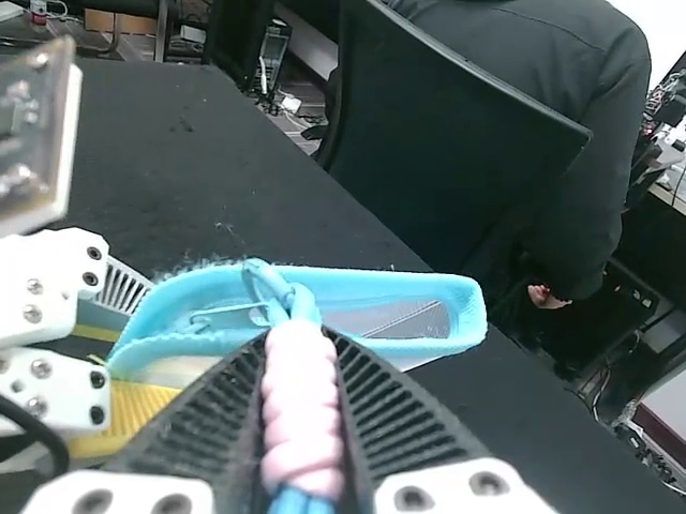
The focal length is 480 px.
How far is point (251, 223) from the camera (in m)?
0.478
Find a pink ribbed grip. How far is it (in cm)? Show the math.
Position in the image: (301, 414)
Endpoints: (263, 410), (338, 410)
Span in the image = 338 - 263 = 75 px
Real span ≈ 1.5 cm
Distance = focal length · real span / span in the image = 480 · 1.5 / 75 = 9.6 cm
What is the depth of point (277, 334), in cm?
12.0
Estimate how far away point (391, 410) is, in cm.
9.4
